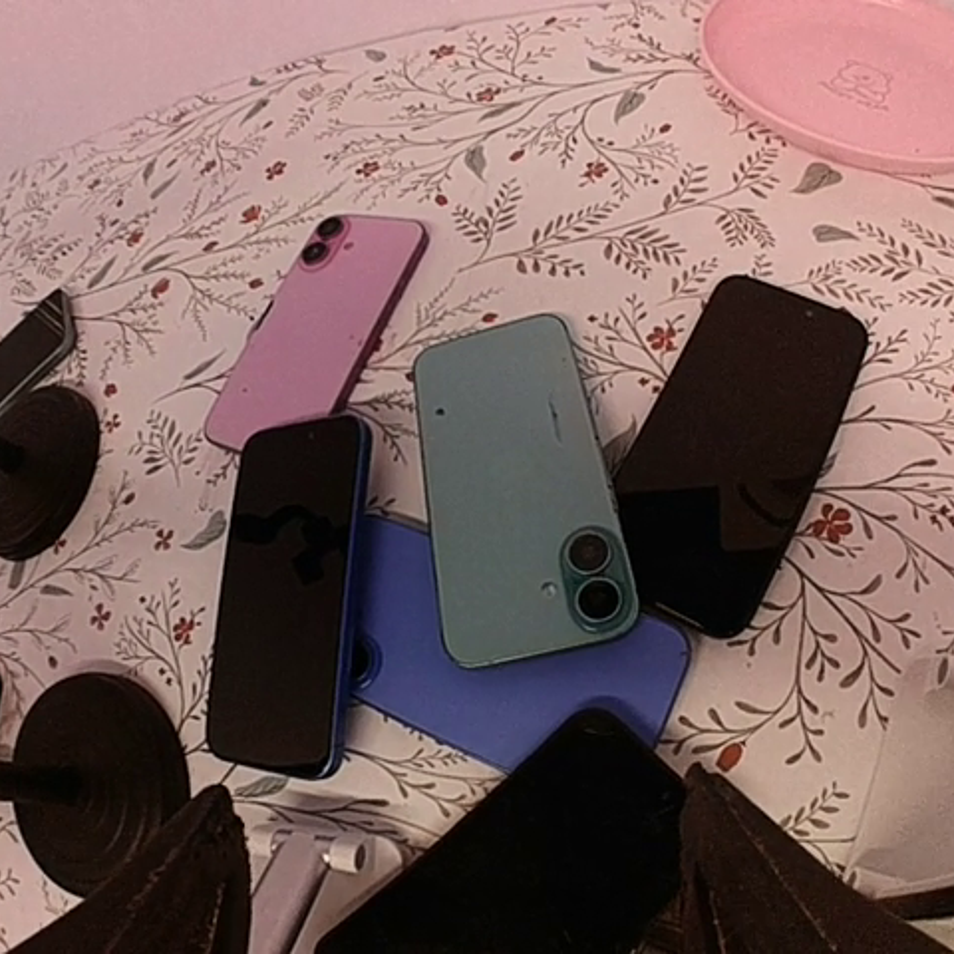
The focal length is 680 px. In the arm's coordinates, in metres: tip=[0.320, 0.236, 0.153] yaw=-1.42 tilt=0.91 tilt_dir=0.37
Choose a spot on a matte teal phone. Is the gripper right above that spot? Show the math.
Matte teal phone: at (533, 571)
Where the gripper would land: (574, 787)
Gap right in the image ~ -0.010 m
Gap up in the image ~ 0.076 m
Image right, in the arm's axes = (cos(yaw), sin(yaw)) = (cos(-1.42), sin(-1.42)) = (0.150, -0.989)
Image up, in the arm's axes = (-sin(yaw), cos(yaw)) = (0.989, 0.150)
Move = gap right * image right + gap up * image up = -0.010 * (0.150, -0.989) + 0.076 * (0.989, 0.150) = (0.074, 0.021) m
Goal = tip + move = (0.320, 0.236) + (0.074, 0.021) = (0.394, 0.257) m
Length of the move = sqrt(0.074**2 + 0.021**2) = 0.077 m
Lined up (within 0.02 m)? 0.077 >= 0.02, so no
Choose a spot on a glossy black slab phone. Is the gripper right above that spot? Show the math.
Glossy black slab phone: at (722, 466)
Where the gripper would land: (574, 787)
Gap right in the image ~ 0.064 m
Gap up in the image ~ 0.111 m
Image right, in the arm's axes = (cos(yaw), sin(yaw)) = (cos(-1.42), sin(-1.42)) = (0.150, -0.989)
Image up, in the arm's axes = (-sin(yaw), cos(yaw)) = (0.989, 0.150)
Move = gap right * image right + gap up * image up = 0.064 * (0.150, -0.989) + 0.111 * (0.989, 0.150) = (0.119, -0.047) m
Goal = tip + move = (0.320, 0.236) + (0.119, -0.047) = (0.439, 0.189) m
Length of the move = sqrt(0.119**2 + (-0.047)**2) = 0.128 m
Lined up (within 0.02 m)? 0.128 >= 0.02, so no
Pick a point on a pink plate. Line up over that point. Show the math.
Pink plate: at (877, 84)
Where the gripper would land: (574, 787)
Gap right in the image ~ 0.221 m
Gap up in the image ~ 0.332 m
Image right, in the arm's axes = (cos(yaw), sin(yaw)) = (cos(-1.42), sin(-1.42)) = (0.150, -0.989)
Image up, in the arm's axes = (-sin(yaw), cos(yaw)) = (0.989, 0.150)
Move = gap right * image right + gap up * image up = 0.221 * (0.150, -0.989) + 0.332 * (0.989, 0.150) = (0.361, -0.169) m
Goal = tip + move = (0.320, 0.236) + (0.361, -0.169) = (0.681, 0.067) m
Length of the move = sqrt(0.361**2 + (-0.169)**2) = 0.399 m
Already lined up (within 0.02 m)? 0.399 >= 0.02, so no
